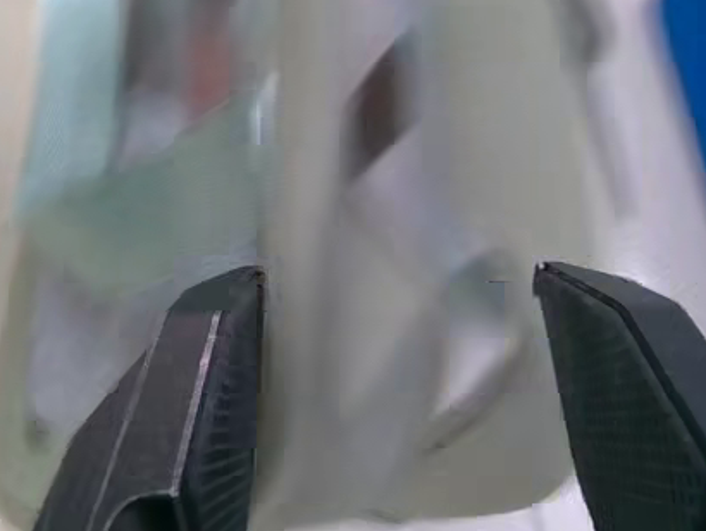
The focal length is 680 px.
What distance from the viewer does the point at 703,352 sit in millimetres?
72

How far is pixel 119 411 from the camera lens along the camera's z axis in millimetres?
65

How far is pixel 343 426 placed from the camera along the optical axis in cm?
9.9

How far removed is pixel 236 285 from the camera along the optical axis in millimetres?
82

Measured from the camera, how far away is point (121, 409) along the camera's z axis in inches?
2.57

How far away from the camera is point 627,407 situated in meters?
0.073

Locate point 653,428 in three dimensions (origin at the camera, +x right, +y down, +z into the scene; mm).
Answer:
(29, 16, 68)

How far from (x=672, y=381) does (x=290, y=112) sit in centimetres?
6.4

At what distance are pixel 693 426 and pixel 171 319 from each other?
0.175 feet

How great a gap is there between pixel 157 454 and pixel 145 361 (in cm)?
1.2

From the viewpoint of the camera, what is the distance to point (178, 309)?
7.7 cm

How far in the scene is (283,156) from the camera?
100mm

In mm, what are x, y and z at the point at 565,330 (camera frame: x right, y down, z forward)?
(29, 9, 94)

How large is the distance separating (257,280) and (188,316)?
0.46 inches

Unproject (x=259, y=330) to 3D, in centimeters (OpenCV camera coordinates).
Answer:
(-1.2, 0.8, 8.4)

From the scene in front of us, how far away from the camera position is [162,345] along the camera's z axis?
72mm

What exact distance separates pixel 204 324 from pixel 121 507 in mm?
22
